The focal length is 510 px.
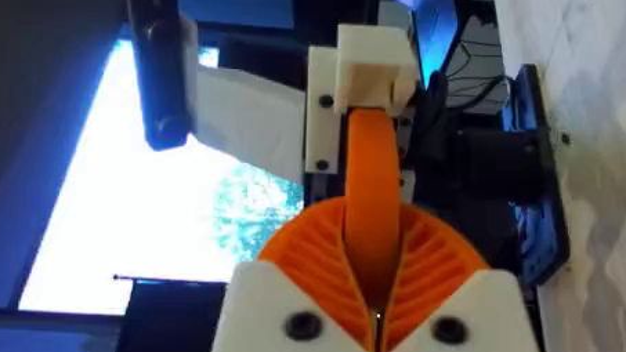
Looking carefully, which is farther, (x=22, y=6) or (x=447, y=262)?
(x=22, y=6)

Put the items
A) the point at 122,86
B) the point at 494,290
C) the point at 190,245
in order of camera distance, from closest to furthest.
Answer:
the point at 494,290 → the point at 190,245 → the point at 122,86

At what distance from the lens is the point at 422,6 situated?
1.09 meters

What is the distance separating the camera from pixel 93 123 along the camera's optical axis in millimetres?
2990

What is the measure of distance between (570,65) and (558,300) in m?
0.18

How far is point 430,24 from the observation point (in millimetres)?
1029

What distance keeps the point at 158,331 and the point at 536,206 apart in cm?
167.9

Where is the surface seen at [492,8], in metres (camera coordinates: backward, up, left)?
(-0.991, 0.336, -0.360)

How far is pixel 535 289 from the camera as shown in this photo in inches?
16.30

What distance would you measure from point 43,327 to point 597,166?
2631 millimetres

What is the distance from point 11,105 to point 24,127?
0.560 feet

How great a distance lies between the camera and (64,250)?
2644mm

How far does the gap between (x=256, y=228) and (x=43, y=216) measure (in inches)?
41.46

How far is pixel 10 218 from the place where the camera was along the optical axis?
269.4 centimetres

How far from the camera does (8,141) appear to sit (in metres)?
2.90

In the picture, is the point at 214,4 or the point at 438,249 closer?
the point at 438,249

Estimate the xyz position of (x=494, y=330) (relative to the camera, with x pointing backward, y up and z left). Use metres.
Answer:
(-0.109, -0.035, -0.041)

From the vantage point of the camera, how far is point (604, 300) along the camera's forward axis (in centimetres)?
30.3

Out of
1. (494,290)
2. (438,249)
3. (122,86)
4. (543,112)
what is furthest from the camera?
(122,86)

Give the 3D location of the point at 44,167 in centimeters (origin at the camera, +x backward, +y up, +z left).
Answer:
(-283.8, 4.0, 140.0)

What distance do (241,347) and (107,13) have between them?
3657mm

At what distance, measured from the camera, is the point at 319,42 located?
7.381 feet
